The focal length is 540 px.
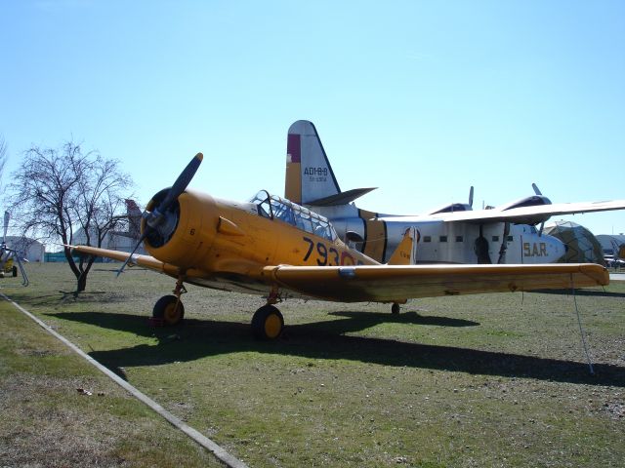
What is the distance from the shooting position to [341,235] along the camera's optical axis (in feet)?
82.4

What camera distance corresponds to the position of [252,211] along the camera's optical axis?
11.5 metres

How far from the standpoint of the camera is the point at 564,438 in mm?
4699

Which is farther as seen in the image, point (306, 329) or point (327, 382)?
point (306, 329)

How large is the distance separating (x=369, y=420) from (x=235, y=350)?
4.39 m

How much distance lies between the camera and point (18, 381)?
5.91 m

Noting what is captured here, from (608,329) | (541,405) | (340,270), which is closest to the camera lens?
(541,405)

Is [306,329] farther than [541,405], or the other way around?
[306,329]

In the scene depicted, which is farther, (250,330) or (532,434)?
(250,330)

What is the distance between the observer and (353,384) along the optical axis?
6645 millimetres

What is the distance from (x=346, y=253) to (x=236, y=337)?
4.34m

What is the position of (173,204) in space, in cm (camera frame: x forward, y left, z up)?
(1051, 271, 58)

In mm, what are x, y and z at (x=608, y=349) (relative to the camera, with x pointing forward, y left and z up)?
(9336, -5136, -2005)

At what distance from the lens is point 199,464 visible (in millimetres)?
3783

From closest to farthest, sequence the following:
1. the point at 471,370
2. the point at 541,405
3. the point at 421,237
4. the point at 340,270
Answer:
the point at 541,405, the point at 471,370, the point at 340,270, the point at 421,237

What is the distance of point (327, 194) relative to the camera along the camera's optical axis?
25.9m

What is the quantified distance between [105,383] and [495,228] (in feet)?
82.1

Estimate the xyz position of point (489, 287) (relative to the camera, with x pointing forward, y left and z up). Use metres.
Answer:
(9.13, -3.00, -0.90)

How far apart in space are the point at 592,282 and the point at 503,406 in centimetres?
305

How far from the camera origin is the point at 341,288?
10.7 metres

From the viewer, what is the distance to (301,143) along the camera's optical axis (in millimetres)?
25734

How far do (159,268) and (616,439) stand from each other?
10.7m

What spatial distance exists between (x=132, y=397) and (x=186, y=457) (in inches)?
73.4
